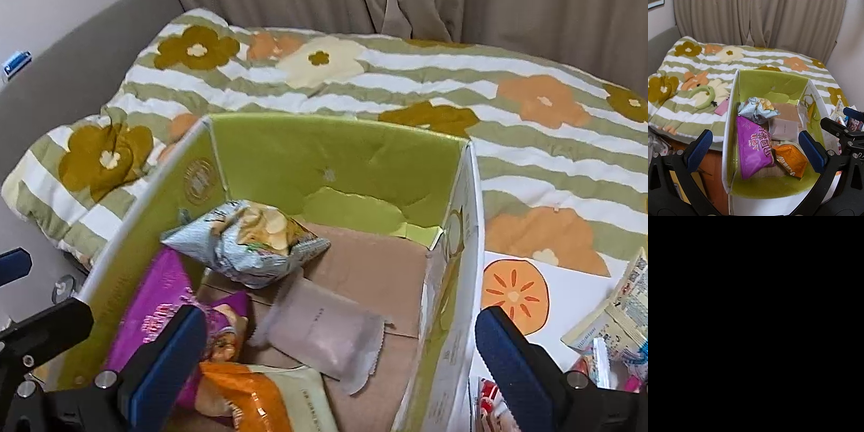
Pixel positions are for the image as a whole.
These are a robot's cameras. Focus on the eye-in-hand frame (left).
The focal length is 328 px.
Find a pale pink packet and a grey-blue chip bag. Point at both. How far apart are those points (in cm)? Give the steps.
Pale pink packet: at (322, 334), depth ≈ 25.0 cm
Grey-blue chip bag: at (248, 249), depth ≈ 25.4 cm
Difference across the image ≈ 9.0 cm
Depth difference = 25.4 − 25.0 = 0.4 cm
Total distance = √(difference across the image² + depth difference²) = √(9.0² + 0.4²) = 9.0 cm
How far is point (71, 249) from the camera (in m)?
0.635
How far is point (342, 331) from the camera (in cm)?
25.1
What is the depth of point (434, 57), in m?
0.914
